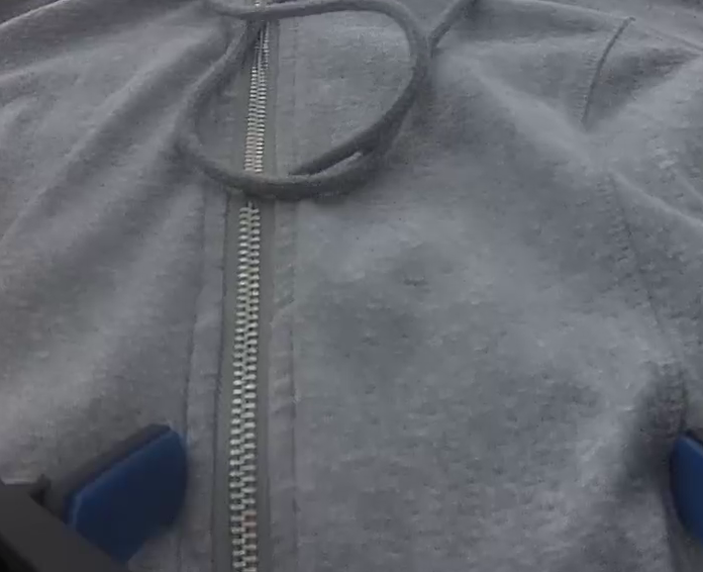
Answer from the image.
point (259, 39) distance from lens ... 26.5 cm.
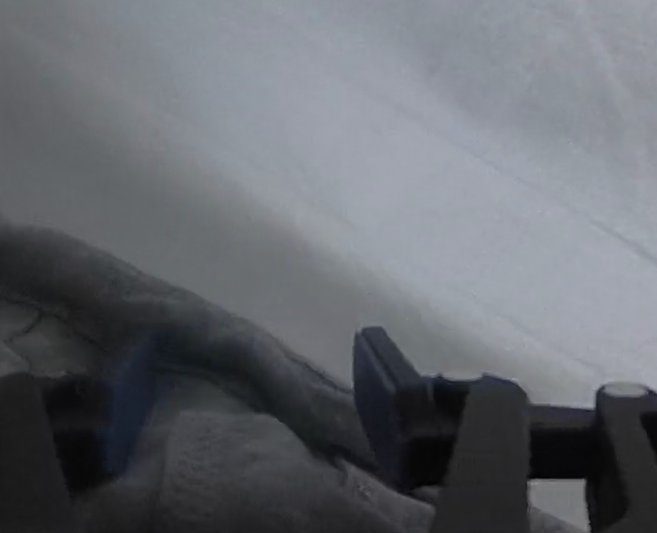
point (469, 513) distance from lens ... 6.7 cm.
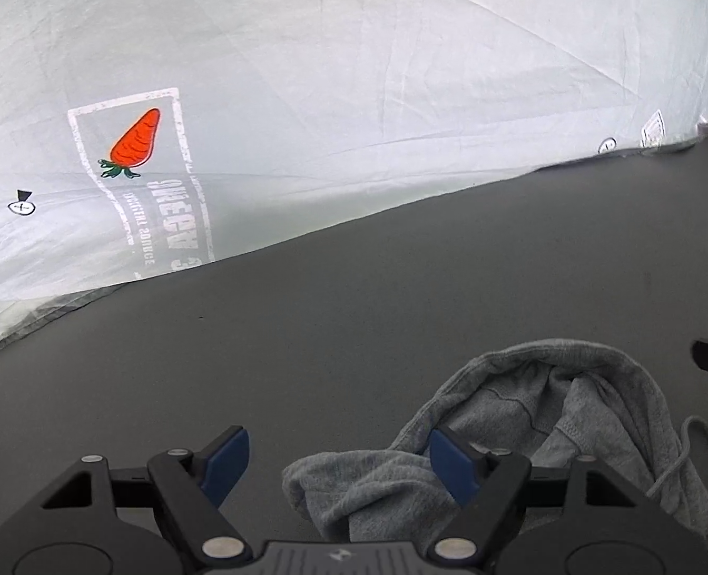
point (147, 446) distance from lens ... 24.2 cm.
